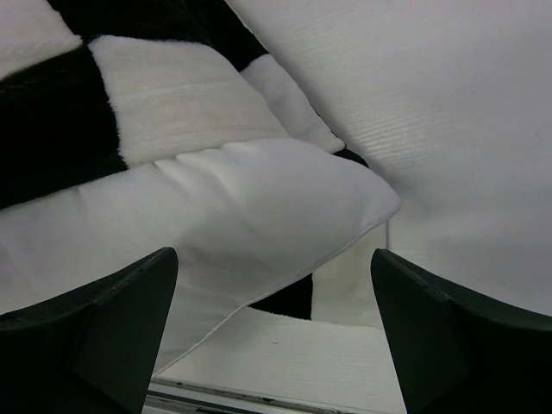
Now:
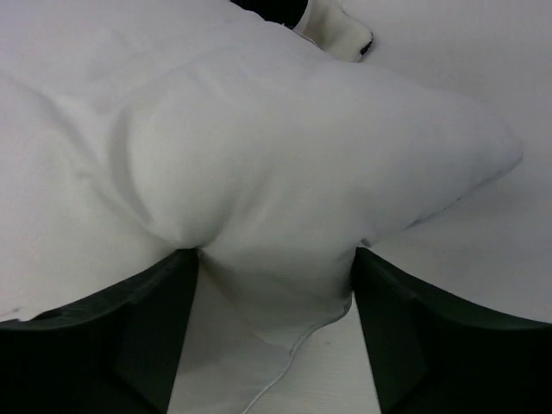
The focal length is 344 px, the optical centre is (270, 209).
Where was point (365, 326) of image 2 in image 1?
on the gripper
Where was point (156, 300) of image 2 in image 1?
on the gripper
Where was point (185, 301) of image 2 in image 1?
on the gripper
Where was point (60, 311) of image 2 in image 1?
on the gripper
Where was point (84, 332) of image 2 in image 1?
on the gripper
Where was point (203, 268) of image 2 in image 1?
moved
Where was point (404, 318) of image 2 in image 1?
on the gripper
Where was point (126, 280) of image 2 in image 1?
on the gripper
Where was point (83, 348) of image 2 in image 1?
on the gripper
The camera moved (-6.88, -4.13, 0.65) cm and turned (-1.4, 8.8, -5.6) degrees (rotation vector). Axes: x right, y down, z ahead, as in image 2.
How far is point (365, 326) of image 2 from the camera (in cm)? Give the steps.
Match in image 1: it moves with the camera, so can't triangulate
Estimated depth ≈ 12.6 cm
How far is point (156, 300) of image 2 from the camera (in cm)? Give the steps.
Match in image 1: it moves with the camera, so can't triangulate
Estimated depth ≈ 10.4 cm
